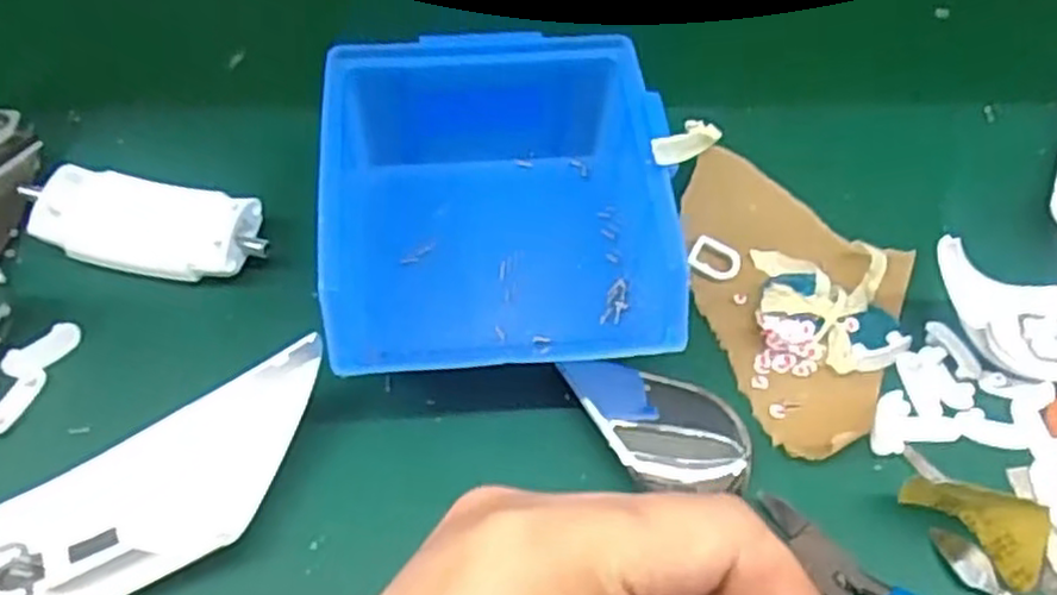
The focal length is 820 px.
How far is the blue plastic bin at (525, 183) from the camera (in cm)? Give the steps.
Endpoints: (317, 203), (676, 203)
True span ≈ 13.8 cm
Apparent span = 676 - 317 = 359 px
Depth = focal length · true span / apparent span = 820 · 13.8 / 359 = 31.5 cm
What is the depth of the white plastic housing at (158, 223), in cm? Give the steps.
Endpoints: (18, 192), (268, 240)
True span ≈ 10.2 cm
Apparent span = √((268 - 18)² + (240 - 192)²) = 255 px
Depth = focal length · true span / apparent span = 820 · 10.2 / 255 = 32.8 cm
